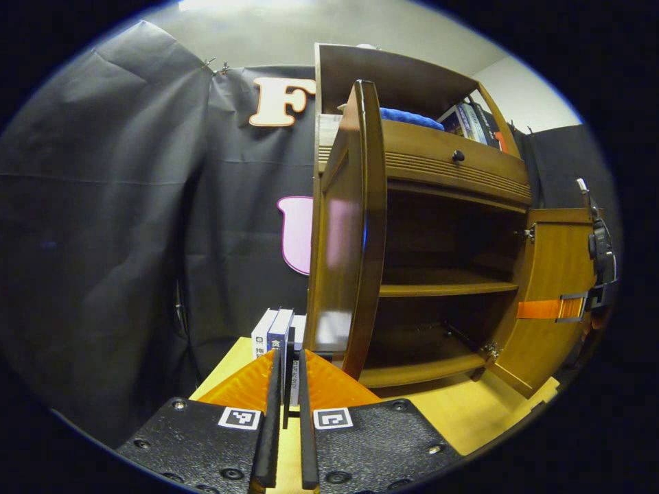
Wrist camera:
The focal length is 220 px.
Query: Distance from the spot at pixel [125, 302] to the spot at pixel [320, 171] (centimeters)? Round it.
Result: 49
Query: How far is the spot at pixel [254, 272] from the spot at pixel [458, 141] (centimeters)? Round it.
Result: 73
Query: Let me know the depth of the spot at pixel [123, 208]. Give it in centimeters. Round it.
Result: 29
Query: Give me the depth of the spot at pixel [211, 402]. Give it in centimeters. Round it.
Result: 6
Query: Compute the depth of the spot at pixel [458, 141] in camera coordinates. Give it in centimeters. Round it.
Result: 36
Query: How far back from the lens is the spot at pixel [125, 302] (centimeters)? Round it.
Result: 29
